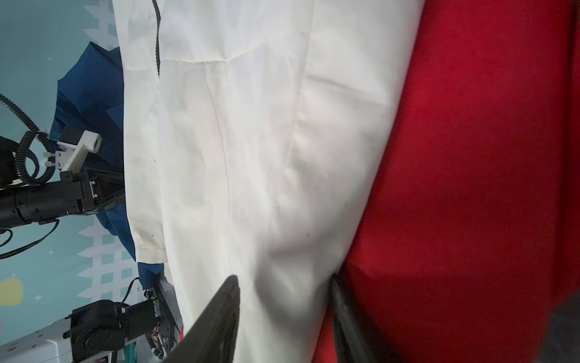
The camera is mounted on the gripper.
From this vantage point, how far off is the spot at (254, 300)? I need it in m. 0.100 m.
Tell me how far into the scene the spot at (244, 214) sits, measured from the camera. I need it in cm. 12.2 cm.
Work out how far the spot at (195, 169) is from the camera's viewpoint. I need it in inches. 6.6 in.
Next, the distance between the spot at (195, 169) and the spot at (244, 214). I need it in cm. 7.3 cm.
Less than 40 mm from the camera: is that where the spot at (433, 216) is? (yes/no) No.
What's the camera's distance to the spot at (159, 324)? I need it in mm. 458 mm.
